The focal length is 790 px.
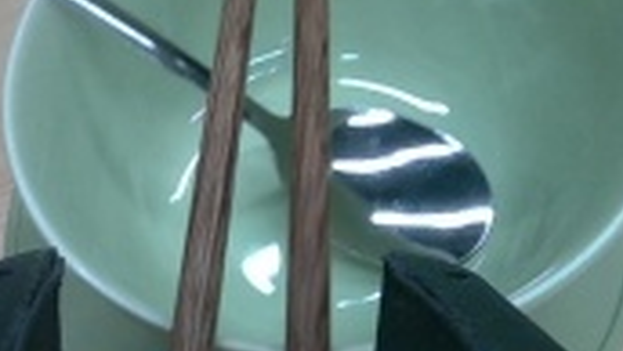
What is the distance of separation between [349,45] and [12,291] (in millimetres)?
137

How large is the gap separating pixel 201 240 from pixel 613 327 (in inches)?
4.38

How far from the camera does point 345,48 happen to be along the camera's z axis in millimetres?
210

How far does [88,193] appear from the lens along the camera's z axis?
0.166 meters

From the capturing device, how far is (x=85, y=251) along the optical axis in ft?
0.453

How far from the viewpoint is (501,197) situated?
0.191 meters

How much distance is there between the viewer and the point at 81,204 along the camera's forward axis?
158 millimetres

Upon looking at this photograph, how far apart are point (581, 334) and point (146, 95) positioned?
11.4cm

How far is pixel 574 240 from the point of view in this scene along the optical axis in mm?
140

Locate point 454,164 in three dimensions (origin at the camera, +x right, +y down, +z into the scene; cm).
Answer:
(3.1, -0.2, 18.8)

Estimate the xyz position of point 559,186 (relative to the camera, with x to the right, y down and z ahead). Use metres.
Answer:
(0.049, 0.003, 0.173)

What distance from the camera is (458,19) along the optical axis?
19.6cm

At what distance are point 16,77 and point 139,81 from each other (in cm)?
4.3

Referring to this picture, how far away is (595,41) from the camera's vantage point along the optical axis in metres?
0.167

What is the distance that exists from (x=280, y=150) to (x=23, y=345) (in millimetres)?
112

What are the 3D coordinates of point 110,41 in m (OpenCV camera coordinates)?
(-0.046, -0.031, 0.179)

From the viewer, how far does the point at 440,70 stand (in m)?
0.204
